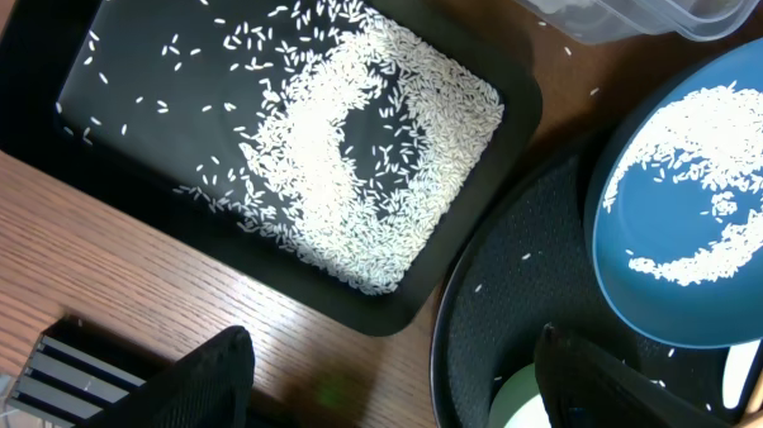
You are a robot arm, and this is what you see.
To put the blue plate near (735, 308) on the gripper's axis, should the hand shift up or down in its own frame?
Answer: Move down.
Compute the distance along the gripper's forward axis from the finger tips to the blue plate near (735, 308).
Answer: 16.1 cm forward.
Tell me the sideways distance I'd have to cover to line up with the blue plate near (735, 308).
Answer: From here, 24.5 cm right.
